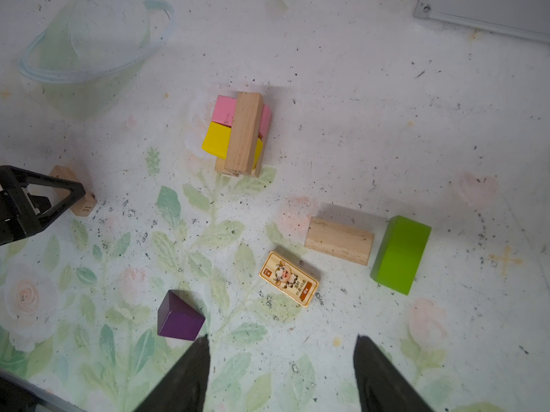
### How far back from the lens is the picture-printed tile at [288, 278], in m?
about 0.234 m

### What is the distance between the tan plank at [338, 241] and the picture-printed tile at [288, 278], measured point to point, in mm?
about 63 mm

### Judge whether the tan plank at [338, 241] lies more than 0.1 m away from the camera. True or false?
true

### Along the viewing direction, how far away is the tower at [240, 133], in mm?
about 235 mm

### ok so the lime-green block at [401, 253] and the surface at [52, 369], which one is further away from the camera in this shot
the surface at [52, 369]

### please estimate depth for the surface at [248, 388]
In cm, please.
about 24.3 cm

